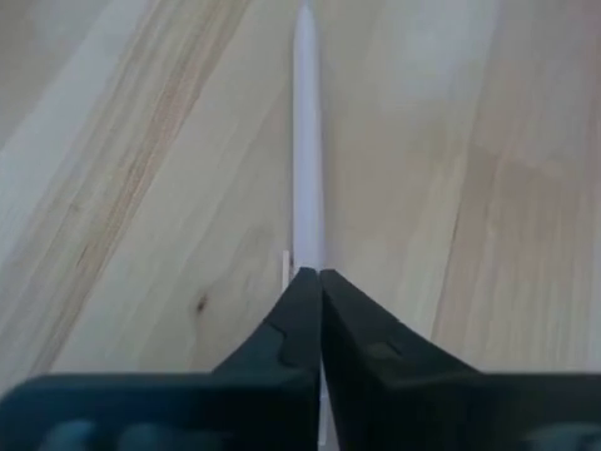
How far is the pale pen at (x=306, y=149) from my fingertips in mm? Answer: Approximately 44 mm.
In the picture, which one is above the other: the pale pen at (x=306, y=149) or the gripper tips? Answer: The pale pen at (x=306, y=149).
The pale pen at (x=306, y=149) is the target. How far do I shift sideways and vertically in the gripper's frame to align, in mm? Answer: Left by 3 mm / up by 33 mm.
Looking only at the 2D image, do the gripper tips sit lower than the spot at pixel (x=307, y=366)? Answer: No.
